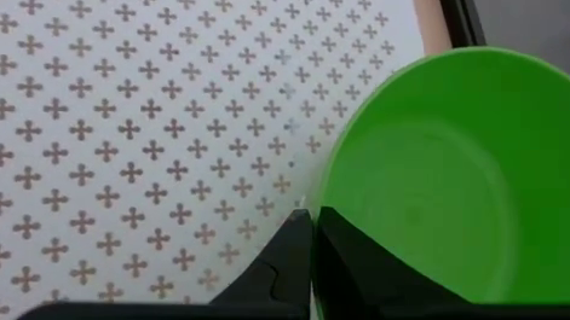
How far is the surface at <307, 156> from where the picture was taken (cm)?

16.5

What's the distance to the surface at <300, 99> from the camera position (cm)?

16.9

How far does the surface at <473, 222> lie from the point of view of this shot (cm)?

15.0

